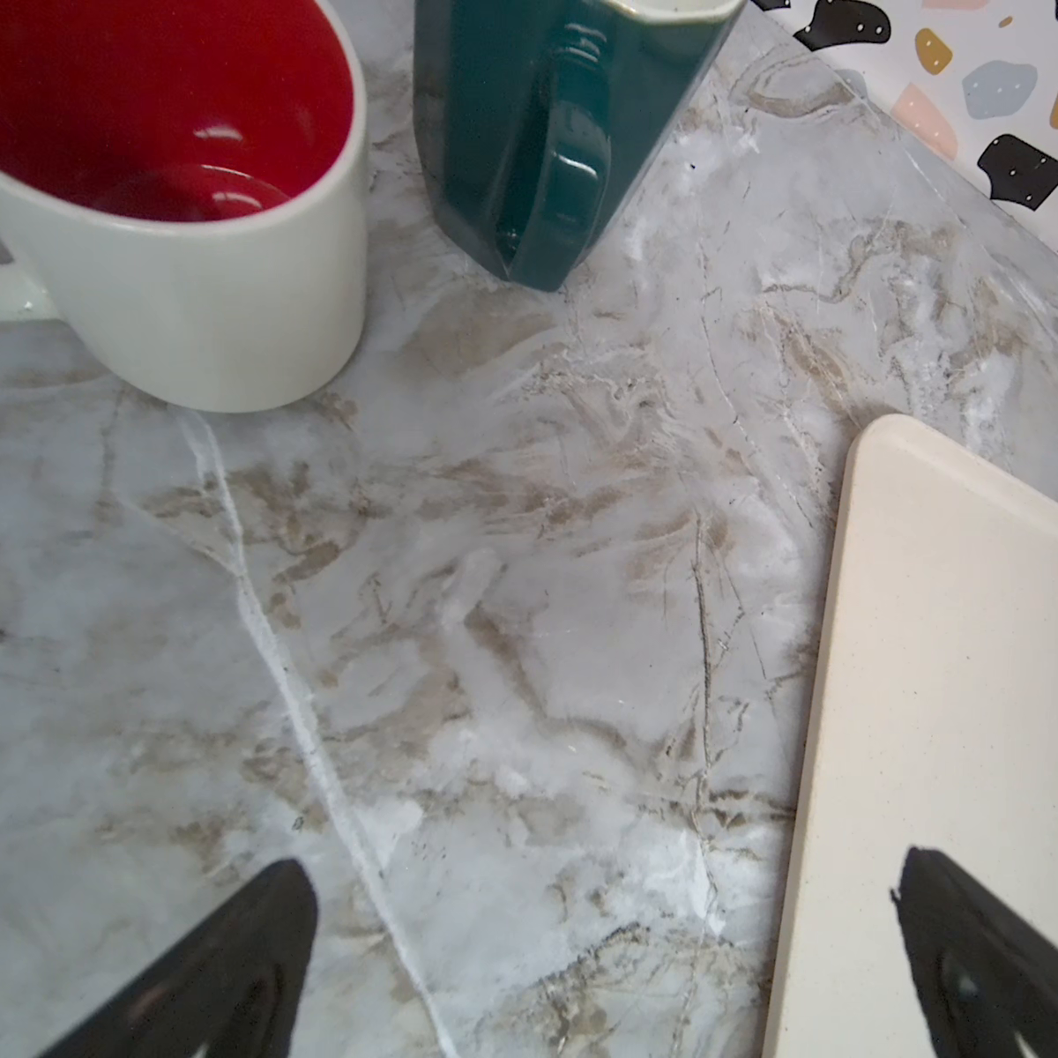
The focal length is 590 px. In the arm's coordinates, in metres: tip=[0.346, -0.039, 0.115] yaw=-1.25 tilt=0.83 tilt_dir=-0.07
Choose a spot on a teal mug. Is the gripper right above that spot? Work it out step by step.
Teal mug: pixel (507, 137)
Going straight down, the gripper lands at: (486, 813)
Gap right in the picture ≈ -0.017 m, ignoring height (the point only appears right of the landing spot because of the viewpoint)
Gap up in the picture ≈ 0.170 m
Picture right, in the arm's axes = (cos(yaw), sin(yaw)) = (cos(-1.25), sin(-1.25)) = (0.315, -0.949)
Picture up, in the arm's axes = (-sin(yaw), cos(yaw)) = (0.949, 0.315)
Move = gap right × picture right + gap up × picture up = -0.017 × (0.315, -0.949) + 0.170 × (0.949, 0.315) = (0.156, 0.070) m
Target = tip + move = (0.346, -0.039) + (0.156, 0.070) = (0.502, 0.031) m
Length of the move = √(0.156² + 0.070²) = 0.171 m
Lined up (within 0.02 m)? 0.171 ≥ 0.02, so no
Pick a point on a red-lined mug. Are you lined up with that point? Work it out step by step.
Red-lined mug: pixel (187, 302)
Going straight down, the gripper lands at: (486, 813)
Gap right in the picture ≈ -0.084 m
Gap up in the picture ≈ 0.109 m
Picture right, in the arm's axes = (cos(yaw), sin(yaw)) = (cos(-1.25), sin(-1.25)) = (0.315, -0.949)
Picture up, in the arm's axes = (-sin(yaw), cos(yaw)) = (0.949, 0.315)
Move = gap right × picture right + gap up × picture up = -0.084 × (0.315, -0.949) + 0.109 × (0.949, 0.315) = (0.077, 0.114) m
Target = tip + move = (0.346, -0.039) + (0.077, 0.114) = (0.423, 0.075) m
Length of the move = √(0.077² + 0.114²) = 0.138 m
Lined up (within 0.02 m)? 0.138 ≥ 0.02, so no
